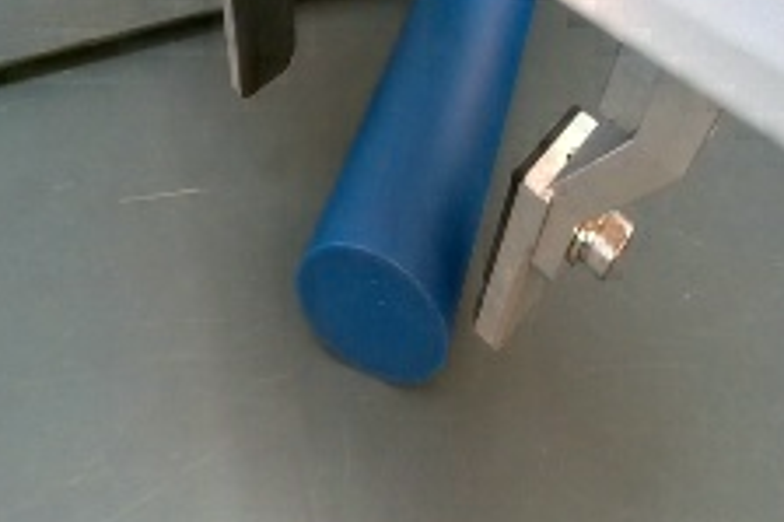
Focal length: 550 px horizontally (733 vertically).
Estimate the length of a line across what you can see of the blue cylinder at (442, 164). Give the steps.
Actual span ≈ 3.7 cm
Edge pixels: (356, 143), (489, 176)
Span in pixels = √((489 − 356)² + (176 − 143)²) = 137 px
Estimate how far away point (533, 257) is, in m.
0.112
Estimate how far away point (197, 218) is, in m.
0.183
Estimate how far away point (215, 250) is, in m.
0.176
